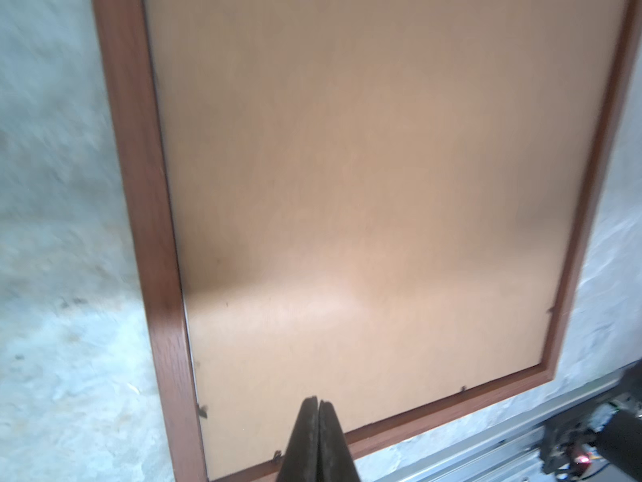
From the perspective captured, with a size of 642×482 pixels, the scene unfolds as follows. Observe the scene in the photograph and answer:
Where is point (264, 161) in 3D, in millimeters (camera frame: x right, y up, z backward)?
(-28, 36, -134)

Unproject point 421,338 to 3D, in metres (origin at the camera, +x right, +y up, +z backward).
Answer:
(0.074, -0.069, -0.200)

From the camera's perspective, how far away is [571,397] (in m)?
0.321

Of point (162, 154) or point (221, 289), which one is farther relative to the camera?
point (221, 289)

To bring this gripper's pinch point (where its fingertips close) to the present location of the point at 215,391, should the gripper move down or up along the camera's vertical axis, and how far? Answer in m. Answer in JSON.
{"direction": "down", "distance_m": 0.025}

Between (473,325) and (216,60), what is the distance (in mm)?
243

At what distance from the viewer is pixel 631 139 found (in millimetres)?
254

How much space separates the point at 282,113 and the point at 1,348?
0.157 meters

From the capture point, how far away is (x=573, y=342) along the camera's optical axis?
295mm

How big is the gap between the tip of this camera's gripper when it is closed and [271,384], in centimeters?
7.7

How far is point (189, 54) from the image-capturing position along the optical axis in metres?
0.115

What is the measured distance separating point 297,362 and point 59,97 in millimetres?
160

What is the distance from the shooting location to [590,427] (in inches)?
13.00

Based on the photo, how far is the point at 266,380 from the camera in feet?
0.516

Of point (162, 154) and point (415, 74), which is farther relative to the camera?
point (415, 74)

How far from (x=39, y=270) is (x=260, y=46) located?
0.131 metres

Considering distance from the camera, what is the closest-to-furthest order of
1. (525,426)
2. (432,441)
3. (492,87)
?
(492,87)
(432,441)
(525,426)

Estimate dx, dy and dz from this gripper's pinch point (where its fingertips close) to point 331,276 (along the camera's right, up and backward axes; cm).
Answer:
(0.9, 3.5, -6.8)

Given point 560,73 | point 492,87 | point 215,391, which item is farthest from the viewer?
point 560,73

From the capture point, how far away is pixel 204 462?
0.149 meters

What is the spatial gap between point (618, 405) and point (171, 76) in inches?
21.68

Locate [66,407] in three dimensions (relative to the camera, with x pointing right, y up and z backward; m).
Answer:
(-0.123, -0.075, -0.122)

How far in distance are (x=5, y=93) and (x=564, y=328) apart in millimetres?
417

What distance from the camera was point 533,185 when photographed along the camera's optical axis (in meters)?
0.215

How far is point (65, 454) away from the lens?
12.5 centimetres

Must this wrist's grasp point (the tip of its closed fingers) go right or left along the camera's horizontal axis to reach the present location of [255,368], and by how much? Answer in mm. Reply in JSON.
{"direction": "left", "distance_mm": 35}
